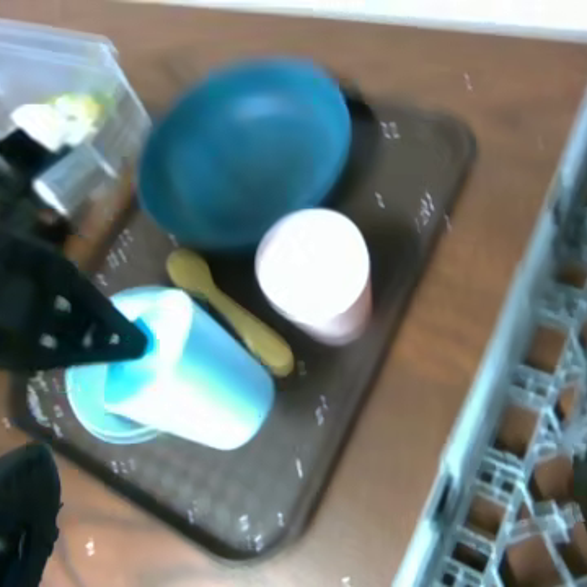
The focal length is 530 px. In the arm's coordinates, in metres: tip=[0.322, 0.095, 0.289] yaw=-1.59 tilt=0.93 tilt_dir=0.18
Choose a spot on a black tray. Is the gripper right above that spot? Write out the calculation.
Black tray: at (235, 498)
Where the gripper would land: (411, 533)
Offset right in the image ≈ -0.135 m
Offset up in the image ≈ 0.028 m
Image right, in the arm's axes = (cos(yaw), sin(yaw)) = (cos(-1.59), sin(-1.59)) = (-0.019, -1.000)
Image up, in the arm's axes = (-sin(yaw), cos(yaw)) = (1.000, -0.019)
Move = offset right × image right + offset up × image up = -0.135 × (-0.019, -1.000) + 0.028 × (1.000, -0.019) = (0.031, 0.134) m
Goal = tip + move = (0.322, 0.095) + (0.031, 0.134) = (0.353, 0.229) m
Length of the move = √(0.031² + 0.134²) = 0.138 m
Lined up (within 0.02 m)? 0.138 ≥ 0.02, so no
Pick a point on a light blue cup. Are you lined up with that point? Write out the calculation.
Light blue cup: at (191, 392)
Where the gripper would land: (411, 533)
Offset right in the image ≈ -0.117 m
Offset up in the image ≈ 0.075 m
Image right, in the arm's axes = (cos(yaw), sin(yaw)) = (cos(-1.59), sin(-1.59)) = (-0.019, -1.000)
Image up, in the arm's axes = (-sin(yaw), cos(yaw)) = (1.000, -0.019)
Move = offset right × image right + offset up × image up = -0.117 × (-0.019, -1.000) + 0.075 × (1.000, -0.019) = (0.077, 0.116) m
Goal = tip + move = (0.322, 0.095) + (0.077, 0.116) = (0.399, 0.211) m
Length of the move = √(0.077² + 0.116²) = 0.139 m
Lined up (within 0.02 m)? 0.139 ≥ 0.02, so no
